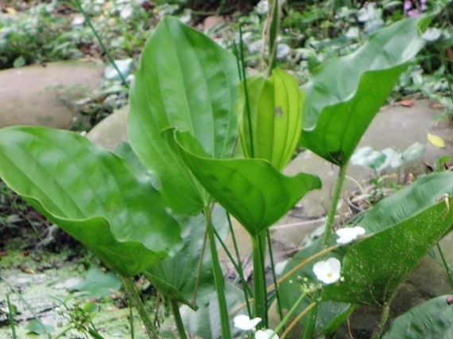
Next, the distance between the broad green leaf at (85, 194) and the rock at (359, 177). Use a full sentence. The straight-line distance between the broad green leaf at (85, 194) and the rock at (359, 177) is 29.0 in.
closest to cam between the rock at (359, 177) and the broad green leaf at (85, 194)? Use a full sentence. Depth-wise, of the rock at (359, 177) and the broad green leaf at (85, 194), the nearer is the broad green leaf.
